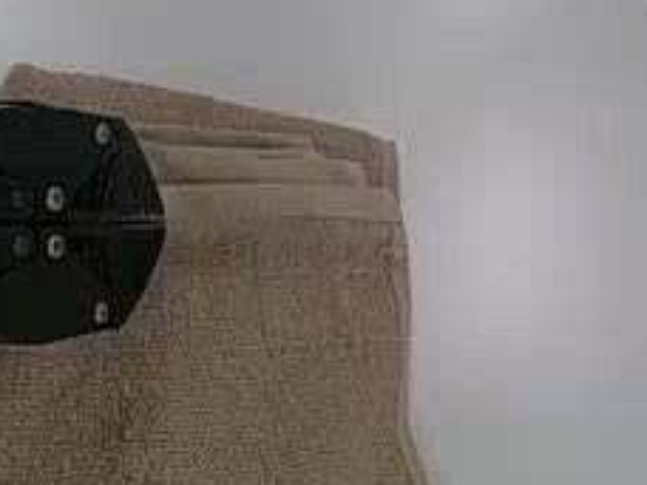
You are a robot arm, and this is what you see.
| nearer the camera, the towel at [185, 404] or the surface at [600, 310] | the towel at [185, 404] |
| nearer the camera, the surface at [367, 103] or the surface at [92, 353] | the surface at [92, 353] |
| nearer the camera, the surface at [571, 131] or the surface at [285, 117] | the surface at [285, 117] |
| camera range to the surface at [146, 372] | 23.3 cm |
| the surface at [231, 251] depth | 25.7 cm |
| the surface at [600, 310] → the surface at [231, 251] length | 22.0 cm |
